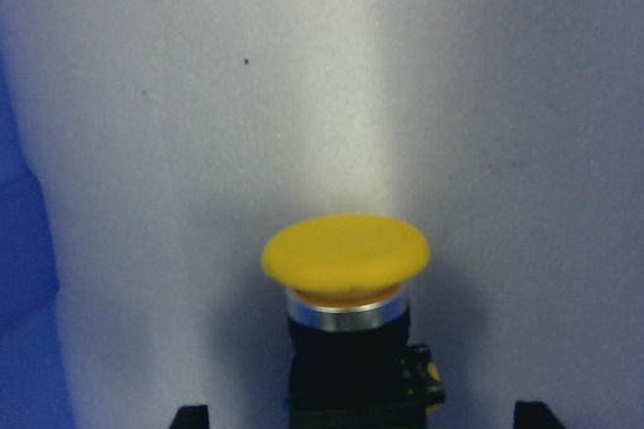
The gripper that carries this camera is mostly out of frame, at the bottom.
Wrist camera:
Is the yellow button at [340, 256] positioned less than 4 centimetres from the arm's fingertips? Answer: No
